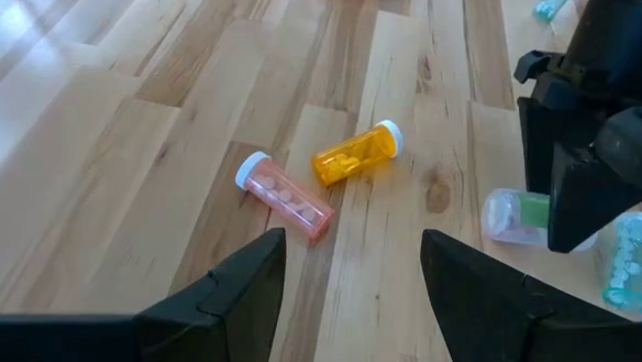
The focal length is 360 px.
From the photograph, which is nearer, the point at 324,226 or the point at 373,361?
the point at 373,361

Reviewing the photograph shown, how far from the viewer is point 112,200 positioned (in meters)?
0.230

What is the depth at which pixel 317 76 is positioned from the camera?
0.303 metres

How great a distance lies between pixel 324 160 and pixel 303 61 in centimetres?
11.3

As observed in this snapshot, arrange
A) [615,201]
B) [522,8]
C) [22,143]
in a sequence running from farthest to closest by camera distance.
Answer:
[522,8], [22,143], [615,201]

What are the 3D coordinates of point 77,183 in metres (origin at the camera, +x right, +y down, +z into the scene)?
(-0.159, 0.002, 0.234)

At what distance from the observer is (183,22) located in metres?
0.323

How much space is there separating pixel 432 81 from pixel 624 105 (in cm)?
15.3

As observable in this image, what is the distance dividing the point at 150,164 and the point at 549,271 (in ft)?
0.915

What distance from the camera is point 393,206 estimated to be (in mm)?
246

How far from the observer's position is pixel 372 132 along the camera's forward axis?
254mm

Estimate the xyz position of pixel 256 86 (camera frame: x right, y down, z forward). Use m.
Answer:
(-0.052, -0.077, 0.291)

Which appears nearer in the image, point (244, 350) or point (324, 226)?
point (244, 350)

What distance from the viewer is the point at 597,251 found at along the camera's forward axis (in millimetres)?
242

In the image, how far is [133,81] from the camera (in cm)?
28.2

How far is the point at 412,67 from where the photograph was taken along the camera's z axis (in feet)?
1.051

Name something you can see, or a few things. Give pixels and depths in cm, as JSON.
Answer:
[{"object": "pink bottle", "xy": [286, 199], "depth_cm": 22.8}, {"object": "orange bottle", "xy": [355, 156], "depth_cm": 25.2}]

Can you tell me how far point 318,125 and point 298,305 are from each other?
5.28 inches
